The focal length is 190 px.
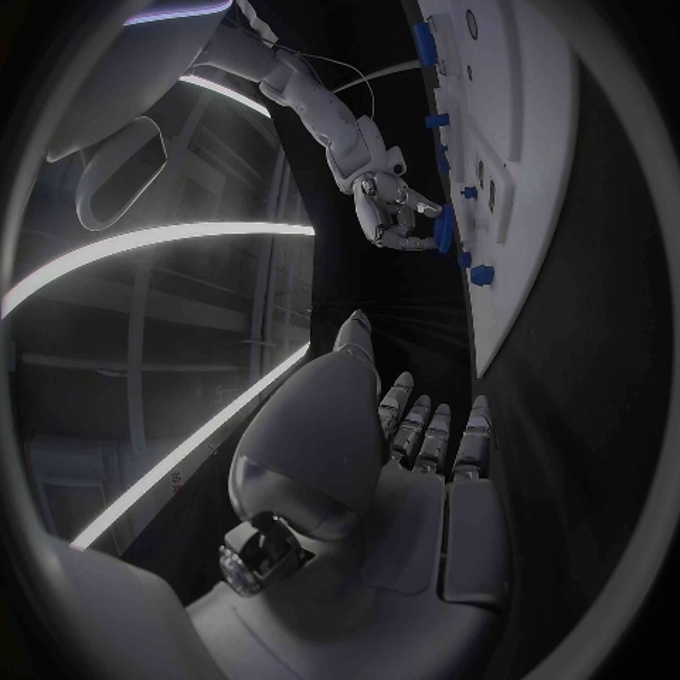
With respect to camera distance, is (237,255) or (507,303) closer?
(507,303)

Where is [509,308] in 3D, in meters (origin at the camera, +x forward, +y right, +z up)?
(0.118, 0.129, 0.021)

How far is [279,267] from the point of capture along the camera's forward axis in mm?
2633

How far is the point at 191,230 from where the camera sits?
4.374ft

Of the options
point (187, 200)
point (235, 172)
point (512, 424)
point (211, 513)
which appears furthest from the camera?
point (235, 172)

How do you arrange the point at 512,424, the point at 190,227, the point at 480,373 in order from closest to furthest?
the point at 512,424, the point at 480,373, the point at 190,227

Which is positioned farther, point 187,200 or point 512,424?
point 187,200

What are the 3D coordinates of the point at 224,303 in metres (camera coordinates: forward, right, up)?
(2.075, -1.434, 0.360)

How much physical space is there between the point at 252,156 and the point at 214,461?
3.43m

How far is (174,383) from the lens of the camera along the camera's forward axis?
153.5 centimetres

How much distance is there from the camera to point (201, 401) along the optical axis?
177.6cm

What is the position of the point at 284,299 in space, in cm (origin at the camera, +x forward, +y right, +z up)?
(263.7, -83.5, 46.6)

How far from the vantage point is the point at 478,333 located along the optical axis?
0.714 feet

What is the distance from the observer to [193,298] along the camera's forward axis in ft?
5.75

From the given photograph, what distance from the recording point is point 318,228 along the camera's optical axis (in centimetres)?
131.3

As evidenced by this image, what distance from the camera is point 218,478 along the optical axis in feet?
2.36

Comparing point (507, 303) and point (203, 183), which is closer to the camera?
point (507, 303)

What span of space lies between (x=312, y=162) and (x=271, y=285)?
1623mm

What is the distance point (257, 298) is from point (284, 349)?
662 millimetres

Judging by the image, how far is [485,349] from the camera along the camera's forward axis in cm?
18.5

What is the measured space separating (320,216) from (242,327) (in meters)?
1.56

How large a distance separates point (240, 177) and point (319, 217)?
2.14 m

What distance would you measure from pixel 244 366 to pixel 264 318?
0.55 m
